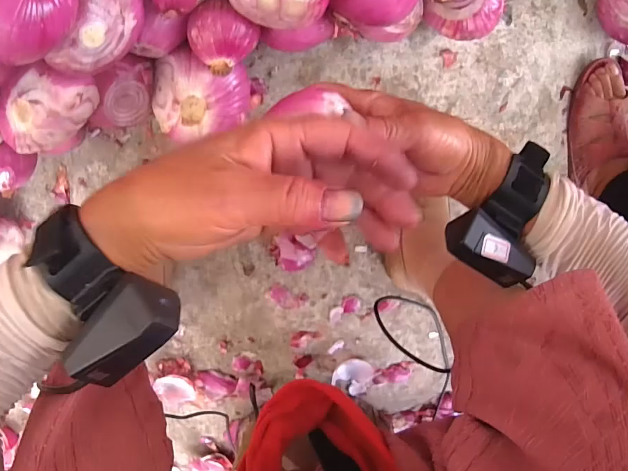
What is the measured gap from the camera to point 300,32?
33.9 centimetres

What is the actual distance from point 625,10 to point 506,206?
0.376m

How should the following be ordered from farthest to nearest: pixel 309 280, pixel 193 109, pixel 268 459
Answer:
1. pixel 309 280
2. pixel 193 109
3. pixel 268 459

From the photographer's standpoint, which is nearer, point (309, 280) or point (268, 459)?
point (268, 459)

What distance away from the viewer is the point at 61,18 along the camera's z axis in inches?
8.28

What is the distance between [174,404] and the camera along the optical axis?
0.609 metres

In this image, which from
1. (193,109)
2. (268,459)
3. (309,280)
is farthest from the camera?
(309,280)

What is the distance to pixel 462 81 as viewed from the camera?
18.08 inches

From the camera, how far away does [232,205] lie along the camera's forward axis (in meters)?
0.173

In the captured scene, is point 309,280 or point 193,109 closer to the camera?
point 193,109

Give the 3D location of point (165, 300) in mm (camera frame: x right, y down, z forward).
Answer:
(-70, 31, 194)

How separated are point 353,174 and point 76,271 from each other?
151 mm

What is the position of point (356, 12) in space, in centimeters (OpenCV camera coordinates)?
(3.5, -17.6, 30.7)

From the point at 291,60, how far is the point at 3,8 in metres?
0.303

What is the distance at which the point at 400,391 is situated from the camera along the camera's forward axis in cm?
65.9

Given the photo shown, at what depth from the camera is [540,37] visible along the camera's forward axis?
1.452 ft

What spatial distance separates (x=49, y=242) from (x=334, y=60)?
35.2 cm

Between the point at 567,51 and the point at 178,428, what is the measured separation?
822 millimetres

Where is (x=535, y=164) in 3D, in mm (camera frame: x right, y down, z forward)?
(163, -51, 281)

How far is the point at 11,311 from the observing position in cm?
18.4

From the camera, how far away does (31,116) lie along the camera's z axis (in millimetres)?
284

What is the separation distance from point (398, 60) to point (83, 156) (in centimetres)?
37.6
